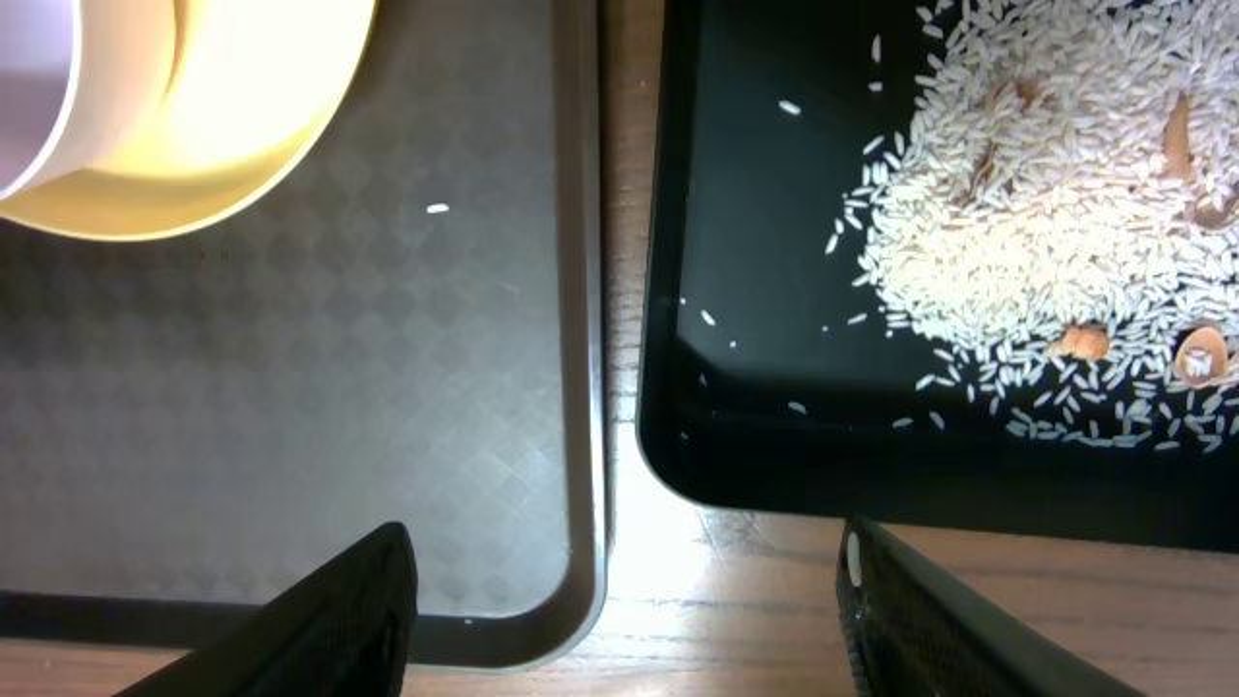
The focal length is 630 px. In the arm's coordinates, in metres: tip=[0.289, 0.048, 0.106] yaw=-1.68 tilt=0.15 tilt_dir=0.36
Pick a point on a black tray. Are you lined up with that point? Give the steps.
Black tray: pixel (759, 165)
Going straight down, the gripper lands at: (635, 385)
Error right in the image ≈ 0.035 m
Error up in the image ≈ 0.058 m
Image right, in the arm's axes = (cos(yaw), sin(yaw)) = (cos(-1.68), sin(-1.68)) = (-0.109, -0.994)
Image up, in the arm's axes = (-sin(yaw), cos(yaw)) = (0.994, -0.109)
Move = error right × image right + error up × image up = 0.035 × (-0.109, -0.994) + 0.058 × (0.994, -0.109) = (0.054, -0.041) m
Target = tip + move = (0.289, 0.048) + (0.054, -0.041) = (0.343, 0.007) m
Distance to move = √(0.054² + (-0.041)²) = 0.068 m
Lined up (within 0.02 m)? 0.068 ≥ 0.02, so no
